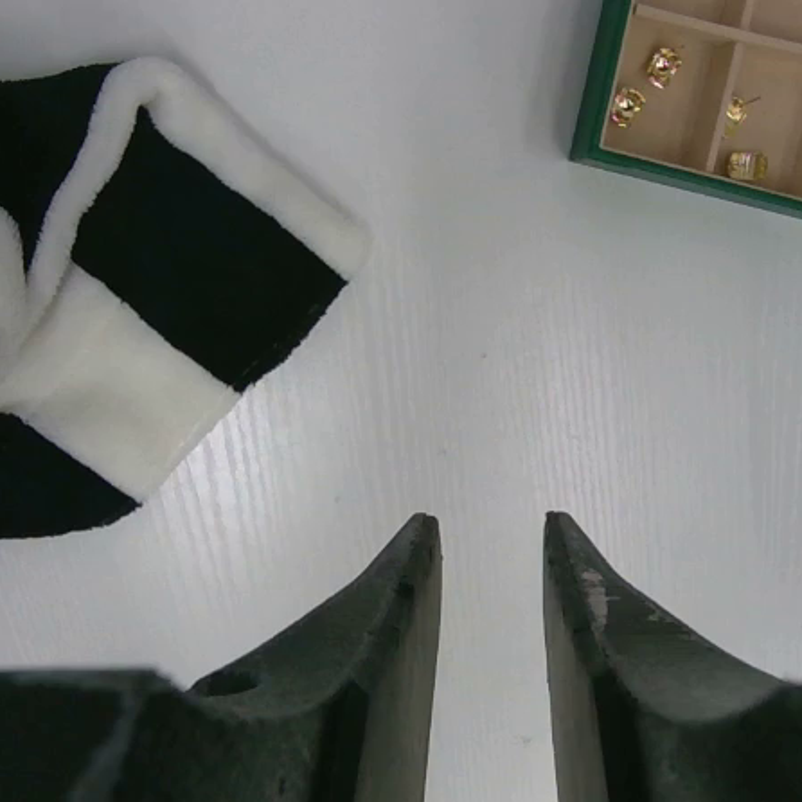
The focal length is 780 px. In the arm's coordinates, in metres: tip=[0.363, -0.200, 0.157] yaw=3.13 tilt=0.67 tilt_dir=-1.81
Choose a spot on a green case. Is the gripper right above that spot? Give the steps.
Green case: pixel (590, 153)
Where the gripper would land: (424, 394)
Error right in the image ≈ 0.055 m
Error up in the image ≈ 0.083 m
Image right, in the arm's axes = (cos(yaw), sin(yaw)) = (cos(3.13), sin(3.13)) = (-1.000, 0.012)
Image up, in the arm's axes = (-sin(yaw), cos(yaw)) = (-0.012, -1.000)
Move = error right · image right + error up · image up = 0.055 · (-1.000, 0.012) + 0.083 · (-0.012, -1.000) = (-0.056, -0.082) m
Target = tip + move = (0.363, -0.200) + (-0.056, -0.082) = (0.307, -0.282) m
Length of the move = √((-0.056)² + (-0.082)²) = 0.099 m
Lined up (within 0.02 m)? 0.099 ≥ 0.02, so no
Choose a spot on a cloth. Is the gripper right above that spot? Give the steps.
Cloth: pixel (29, 268)
Where the gripper would land: (424, 394)
Error right in the image ≈ -0.121 m
Error up in the image ≈ 0.048 m
Image right, in the arm's axes = (cos(yaw), sin(yaw)) = (cos(3.13), sin(3.13)) = (-1.000, 0.012)
Image up, in the arm's axes = (-sin(yaw), cos(yaw)) = (-0.012, -1.000)
Move = error right · image right + error up · image up = -0.121 · (-1.000, 0.012) + 0.048 · (-0.012, -1.000) = (0.120, -0.049) m
Target = tip + move = (0.363, -0.200) + (0.120, -0.049) = (0.483, -0.249) m
Length of the move = √(0.120² + (-0.049)²) = 0.130 m
Lined up (within 0.02 m)? 0.130 ≥ 0.02, so no
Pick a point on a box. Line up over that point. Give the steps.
Box: pixel (781, 53)
Where the gripper would land: (424, 394)
Error right in the image ≈ 0.124 m
Error up in the image ≈ 0.117 m
Image right, in the arm's axes = (cos(yaw), sin(yaw)) = (cos(3.13), sin(3.13)) = (-1.000, 0.012)
Image up, in the arm's axes = (-sin(yaw), cos(yaw)) = (-0.012, -1.000)
Move = error right · image right + error up · image up = 0.124 · (-1.000, 0.012) + 0.117 · (-0.012, -1.000) = (-0.125, -0.116) m
Target = tip + move = (0.363, -0.200) + (-0.125, -0.116) = (0.238, -0.316) m
Length of the move = √((-0.125)² + (-0.116)²) = 0.171 m
Already lined up (within 0.02 m)? 0.171 ≥ 0.02, so no
